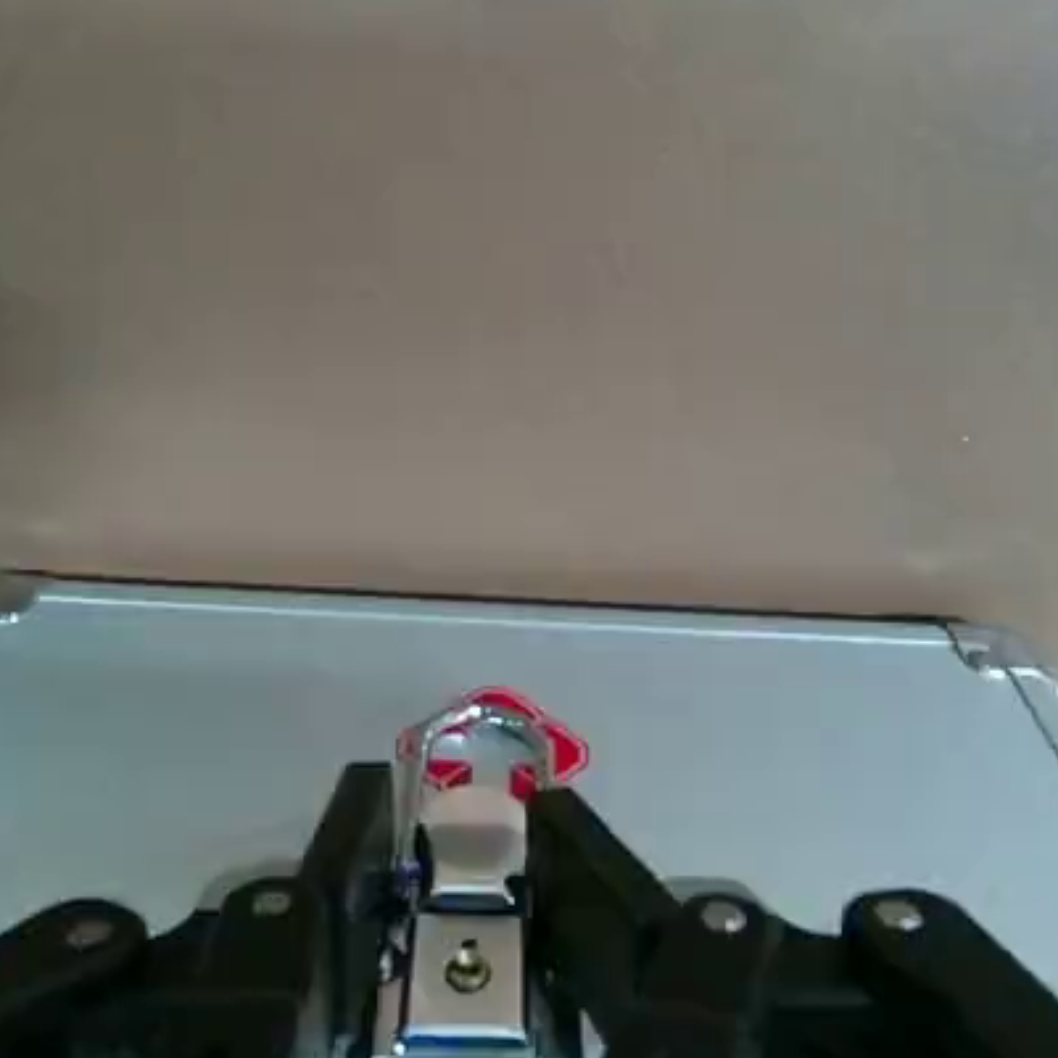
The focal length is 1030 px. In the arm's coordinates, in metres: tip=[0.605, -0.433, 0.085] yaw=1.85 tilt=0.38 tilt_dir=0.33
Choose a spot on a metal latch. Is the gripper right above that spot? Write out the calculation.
Metal latch: at (468, 964)
Spot straight below the gripper: (475, 821)
Offset right in the picture ≈ -0.001 m
Offset up in the picture ≈ -0.003 m
Picture right, in the arm's axes = (cos(yaw), sin(yaw)) = (cos(1.85), sin(1.85)) = (-0.276, 0.961)
Picture up, in the arm's axes = (-sin(yaw), cos(yaw)) = (-0.961, -0.276)
Move = offset right × picture right + offset up × picture up = -0.001 × (-0.276, 0.961) + (-0.003) × (-0.961, -0.276) = (0.003, 0.000) m
Goal = tip + move = (0.605, -0.433) + (0.003, 0.000) = (0.608, -0.433) m
Length of the move = √(0.003² + 0.000²) = 0.003 m
Lined up (within 0.02 m)? 0.003 < 0.02, so yes
